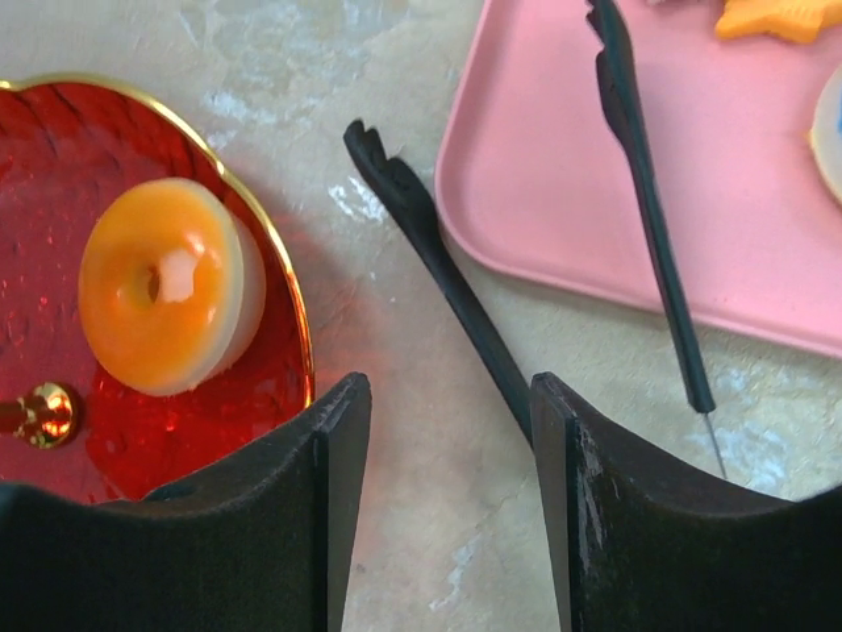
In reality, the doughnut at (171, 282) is 6.5 cm wide.
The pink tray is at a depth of 18.7 cm.
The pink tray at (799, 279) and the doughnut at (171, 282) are 20.1 cm apart.
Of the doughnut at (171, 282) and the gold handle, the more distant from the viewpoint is the gold handle.
